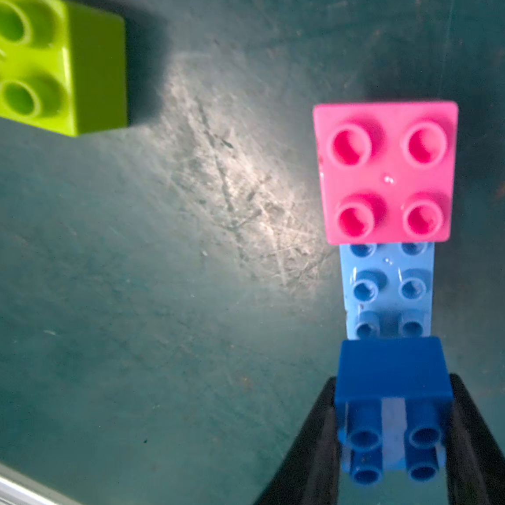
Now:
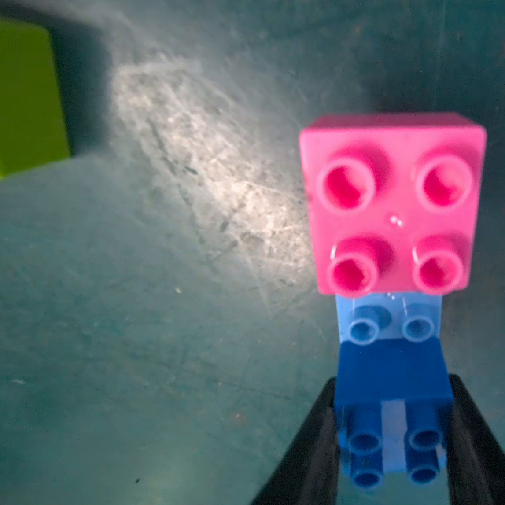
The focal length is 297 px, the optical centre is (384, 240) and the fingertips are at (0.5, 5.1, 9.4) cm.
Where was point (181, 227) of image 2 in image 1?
[214, 194]
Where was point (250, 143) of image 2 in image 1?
[280, 124]
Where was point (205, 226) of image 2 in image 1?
[235, 194]
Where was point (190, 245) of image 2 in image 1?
[220, 211]
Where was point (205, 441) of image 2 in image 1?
[213, 403]
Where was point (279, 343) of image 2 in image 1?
[290, 309]
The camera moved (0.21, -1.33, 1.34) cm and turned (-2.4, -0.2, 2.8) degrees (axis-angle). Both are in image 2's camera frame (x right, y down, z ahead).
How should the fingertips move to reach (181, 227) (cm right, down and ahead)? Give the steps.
In image 1: (214, 194)
Lens distortion: small
Without the rotation = (214, 194) rotated by (2.4, 0.2, -2.8) degrees = (212, 190)
Parallax in y = 190 - 227 = -37 px
Pixels from centre = 190 - 240 = -50 px
Depth = (focal length × move down - pixels from centre × move ahead) / parallax = (297 × (-1.33) - (-50) × 1.34) / (-37) = (-395.01 - (-67)) / (-37) = -328.01 / (-37) = 8.9 cm
Right of the camera = (x - centre x) × depth / focal length = (181 - 384) × 8.9 / 297 = -6.1 cm
Down from the camera = (y - centre y) × depth / focal length = (227 - 240) × 8.9 / 297 = -0.4 cm
From the fingertips = (right, down, depth) - fingertips = (-6.1, -0.4, 8.9) - (0.5, 5.1, 9.4) = (-6.6, -5.5, -0.5) cm
Is that point where the fingertips would close? no
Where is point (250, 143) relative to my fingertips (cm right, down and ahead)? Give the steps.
In image 1: (280, 124)
Lens distortion: small, but non-square pixels can throw off triangulation
Estimated depth ≈ 8.7 cm
Right of the camera ≈ -3.9 cm
Down from the camera ≈ -2.6 cm
From the fingertips = (right, down, depth) - fingertips = (-3.9, -2.6, 8.7) - (0.5, 5.1, 9.4) = (-4.4, -7.7, -0.7) cm
Is that point where the fingertips would close? no
